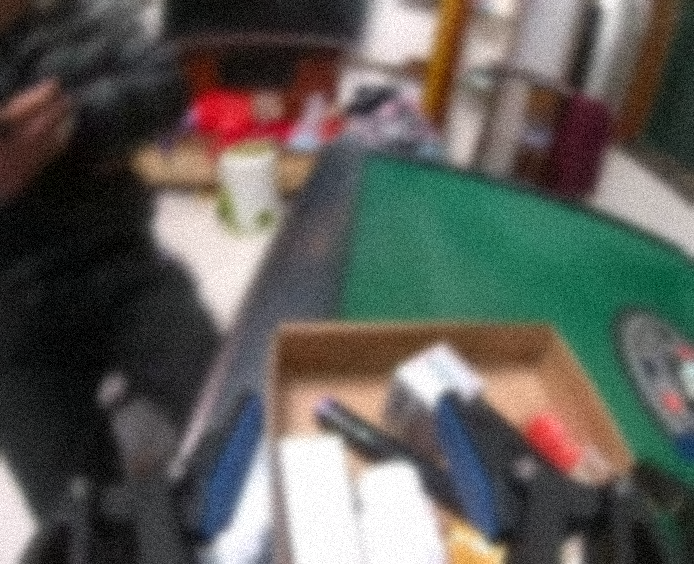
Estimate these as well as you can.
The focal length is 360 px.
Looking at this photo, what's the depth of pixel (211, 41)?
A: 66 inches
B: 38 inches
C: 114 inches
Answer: A
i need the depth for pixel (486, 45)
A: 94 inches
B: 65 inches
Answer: B
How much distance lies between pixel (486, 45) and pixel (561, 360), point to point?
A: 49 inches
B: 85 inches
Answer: B
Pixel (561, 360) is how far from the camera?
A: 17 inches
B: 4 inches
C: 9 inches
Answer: C
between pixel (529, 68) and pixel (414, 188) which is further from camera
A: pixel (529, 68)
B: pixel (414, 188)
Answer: A
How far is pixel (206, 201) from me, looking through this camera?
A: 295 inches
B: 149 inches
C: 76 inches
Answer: C
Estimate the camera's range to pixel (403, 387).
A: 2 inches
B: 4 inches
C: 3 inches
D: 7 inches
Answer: D
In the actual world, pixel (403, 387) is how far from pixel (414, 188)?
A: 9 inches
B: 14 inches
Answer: B
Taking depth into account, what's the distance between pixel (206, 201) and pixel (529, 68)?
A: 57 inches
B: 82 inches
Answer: B
